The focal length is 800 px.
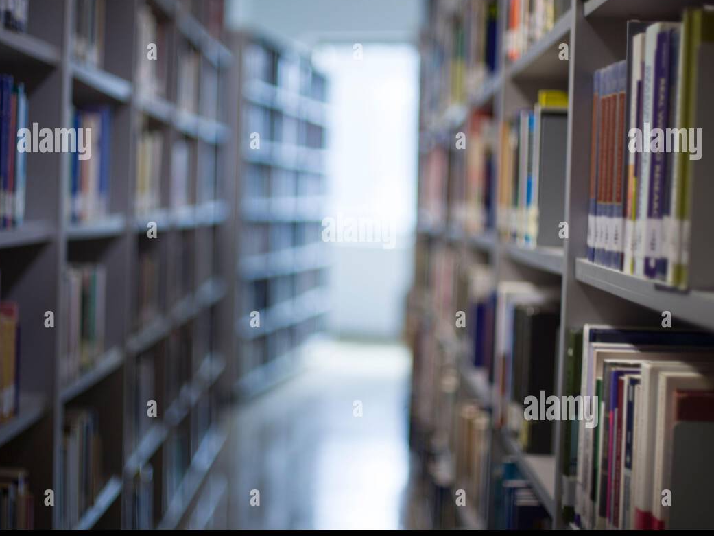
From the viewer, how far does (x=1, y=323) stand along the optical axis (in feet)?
5.40

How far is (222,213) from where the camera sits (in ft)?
15.6

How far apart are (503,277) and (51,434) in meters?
1.15

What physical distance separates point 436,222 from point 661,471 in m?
2.66

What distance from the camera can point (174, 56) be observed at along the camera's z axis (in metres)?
3.08

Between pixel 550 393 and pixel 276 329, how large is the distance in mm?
4611

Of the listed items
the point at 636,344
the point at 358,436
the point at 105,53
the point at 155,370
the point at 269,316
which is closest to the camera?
the point at 636,344

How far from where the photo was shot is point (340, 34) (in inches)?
300

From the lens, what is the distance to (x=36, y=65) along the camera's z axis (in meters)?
1.79

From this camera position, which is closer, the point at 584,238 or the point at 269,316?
the point at 584,238

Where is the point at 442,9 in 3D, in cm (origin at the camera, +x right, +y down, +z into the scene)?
(37, -112, 344)

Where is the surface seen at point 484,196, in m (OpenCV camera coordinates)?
(0.37, -0.21, 2.32)

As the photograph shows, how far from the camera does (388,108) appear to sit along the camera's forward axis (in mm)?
7970

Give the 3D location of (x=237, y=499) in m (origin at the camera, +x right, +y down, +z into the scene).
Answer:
(-0.53, 1.04, 3.57)

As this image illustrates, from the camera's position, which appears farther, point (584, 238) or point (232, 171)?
point (232, 171)

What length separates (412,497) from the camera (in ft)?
11.9

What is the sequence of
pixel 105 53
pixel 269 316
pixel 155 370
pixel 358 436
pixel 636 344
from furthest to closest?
pixel 269 316 → pixel 358 436 → pixel 155 370 → pixel 105 53 → pixel 636 344

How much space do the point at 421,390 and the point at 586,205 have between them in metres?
2.78

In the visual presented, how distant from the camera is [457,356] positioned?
2.69 metres

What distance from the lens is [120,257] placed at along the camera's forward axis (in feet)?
8.09

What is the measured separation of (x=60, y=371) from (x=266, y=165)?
403 centimetres

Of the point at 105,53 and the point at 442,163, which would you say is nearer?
the point at 105,53

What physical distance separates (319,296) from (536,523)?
5665mm
